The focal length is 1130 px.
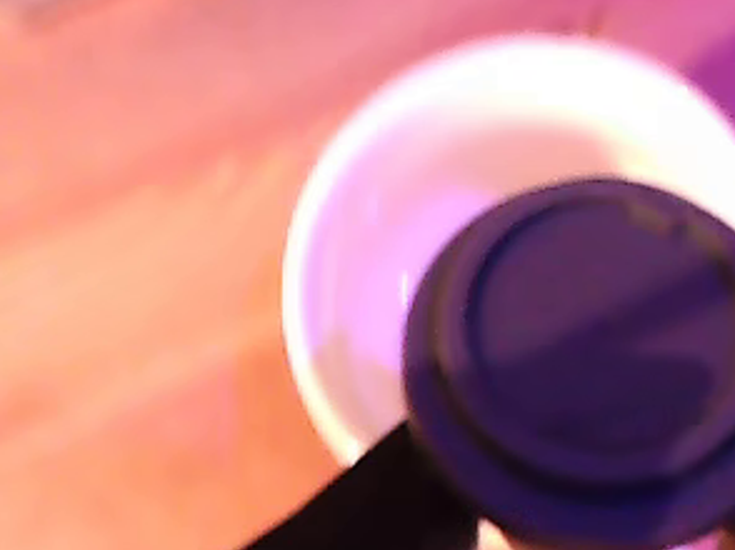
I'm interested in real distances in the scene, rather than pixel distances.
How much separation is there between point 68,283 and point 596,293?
0.223 meters

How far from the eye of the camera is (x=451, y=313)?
9.2cm

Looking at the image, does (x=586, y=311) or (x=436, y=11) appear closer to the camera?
(x=586, y=311)

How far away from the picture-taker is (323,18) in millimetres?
297

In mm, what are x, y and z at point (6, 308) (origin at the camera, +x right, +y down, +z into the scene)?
(-87, 7, 297)

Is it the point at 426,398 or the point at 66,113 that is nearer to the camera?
the point at 426,398

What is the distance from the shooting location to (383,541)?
0.096 meters

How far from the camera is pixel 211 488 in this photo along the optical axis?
0.915 feet

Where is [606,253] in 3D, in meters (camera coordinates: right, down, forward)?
(0.020, -0.002, 0.093)

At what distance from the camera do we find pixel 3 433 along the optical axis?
0.291m

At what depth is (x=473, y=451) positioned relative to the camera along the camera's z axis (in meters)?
0.088

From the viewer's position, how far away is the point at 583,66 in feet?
0.615

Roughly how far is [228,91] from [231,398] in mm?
78

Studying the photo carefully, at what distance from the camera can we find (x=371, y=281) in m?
0.211

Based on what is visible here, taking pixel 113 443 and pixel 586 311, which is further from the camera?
pixel 113 443

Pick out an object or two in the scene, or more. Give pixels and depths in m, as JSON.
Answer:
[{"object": "dark round coffee capsule", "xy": [601, 358], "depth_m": 0.089}]

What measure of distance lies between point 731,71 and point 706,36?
11 millimetres

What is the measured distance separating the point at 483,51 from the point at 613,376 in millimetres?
114
